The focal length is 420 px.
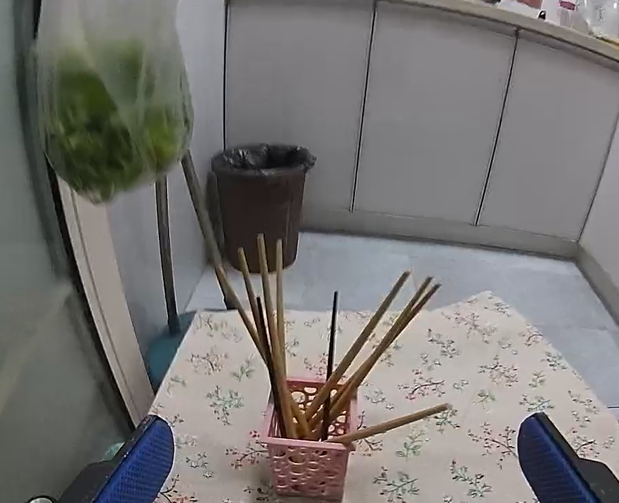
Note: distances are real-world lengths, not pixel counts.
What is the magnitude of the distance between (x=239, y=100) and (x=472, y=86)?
0.661 meters

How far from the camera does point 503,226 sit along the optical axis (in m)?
1.290

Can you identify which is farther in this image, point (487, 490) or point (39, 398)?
point (487, 490)

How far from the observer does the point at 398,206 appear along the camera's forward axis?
129.8cm

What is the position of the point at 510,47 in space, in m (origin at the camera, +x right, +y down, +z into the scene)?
(0.545, -0.594, 1.001)

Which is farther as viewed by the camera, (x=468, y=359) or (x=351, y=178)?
(x=351, y=178)

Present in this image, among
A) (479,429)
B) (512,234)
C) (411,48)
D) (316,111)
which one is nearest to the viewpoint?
(479,429)

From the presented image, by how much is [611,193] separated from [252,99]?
44.65 inches

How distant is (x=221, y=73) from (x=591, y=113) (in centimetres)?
110.9

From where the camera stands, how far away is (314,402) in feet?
1.186

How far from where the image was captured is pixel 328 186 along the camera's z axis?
1284 mm

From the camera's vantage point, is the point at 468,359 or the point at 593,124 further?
the point at 593,124

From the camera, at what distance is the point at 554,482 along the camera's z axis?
75 millimetres

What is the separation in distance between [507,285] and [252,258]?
74.9 centimetres

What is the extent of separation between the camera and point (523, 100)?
1072mm

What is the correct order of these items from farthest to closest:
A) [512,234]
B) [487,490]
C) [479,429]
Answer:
[512,234], [479,429], [487,490]

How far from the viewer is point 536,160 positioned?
1161 millimetres

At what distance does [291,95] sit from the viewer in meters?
1.149

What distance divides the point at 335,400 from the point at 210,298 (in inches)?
29.78

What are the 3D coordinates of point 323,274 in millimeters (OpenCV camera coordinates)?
(39, 64, 1168)

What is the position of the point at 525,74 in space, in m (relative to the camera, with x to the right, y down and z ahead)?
(0.604, -0.531, 1.034)

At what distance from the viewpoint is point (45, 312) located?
318 mm

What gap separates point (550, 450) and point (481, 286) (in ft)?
3.817
